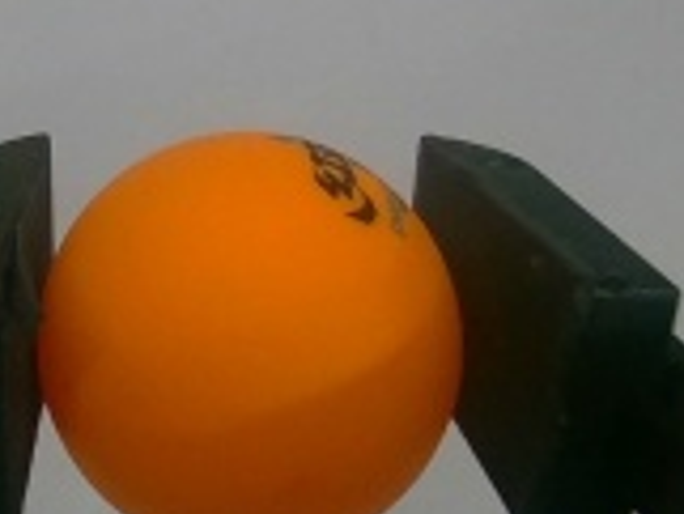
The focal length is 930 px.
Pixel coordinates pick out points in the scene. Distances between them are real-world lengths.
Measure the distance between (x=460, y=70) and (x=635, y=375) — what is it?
0.233 metres

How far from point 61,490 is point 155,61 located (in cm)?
12.7

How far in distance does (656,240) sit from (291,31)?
0.124 m

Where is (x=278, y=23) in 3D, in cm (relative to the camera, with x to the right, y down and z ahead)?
(-2.0, -7.3, 28.8)

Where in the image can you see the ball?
[252, 341]

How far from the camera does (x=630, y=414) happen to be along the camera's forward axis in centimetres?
8.0

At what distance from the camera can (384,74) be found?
29.2 cm

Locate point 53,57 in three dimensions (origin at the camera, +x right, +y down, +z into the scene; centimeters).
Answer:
(-8.5, -5.9, 26.1)

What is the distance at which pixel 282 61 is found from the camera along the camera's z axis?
0.927ft

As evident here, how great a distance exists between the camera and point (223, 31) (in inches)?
11.06

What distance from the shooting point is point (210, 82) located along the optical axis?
0.273m

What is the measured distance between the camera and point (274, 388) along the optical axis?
0.073 m

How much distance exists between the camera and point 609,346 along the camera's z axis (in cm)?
7.7

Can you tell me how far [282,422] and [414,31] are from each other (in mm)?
244

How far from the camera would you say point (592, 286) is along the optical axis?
75mm
